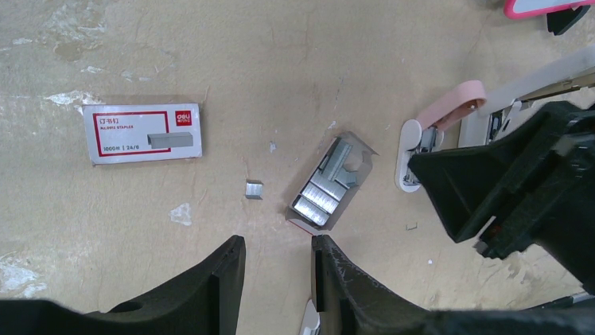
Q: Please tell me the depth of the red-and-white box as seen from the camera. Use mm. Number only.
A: 219
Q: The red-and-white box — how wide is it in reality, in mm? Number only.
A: 35
